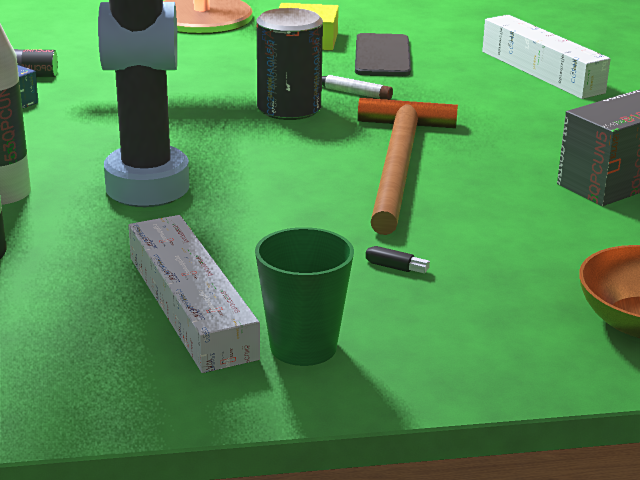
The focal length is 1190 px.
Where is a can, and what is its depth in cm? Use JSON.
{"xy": [289, 63], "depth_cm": 130.9}
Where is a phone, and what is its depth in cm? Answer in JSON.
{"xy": [382, 55], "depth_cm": 151.7}
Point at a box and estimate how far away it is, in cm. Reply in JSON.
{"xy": [546, 56], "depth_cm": 145.2}
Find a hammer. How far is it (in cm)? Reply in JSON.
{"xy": [399, 149], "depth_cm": 121.5}
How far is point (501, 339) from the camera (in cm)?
95.1
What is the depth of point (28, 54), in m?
1.432
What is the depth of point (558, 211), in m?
1.153
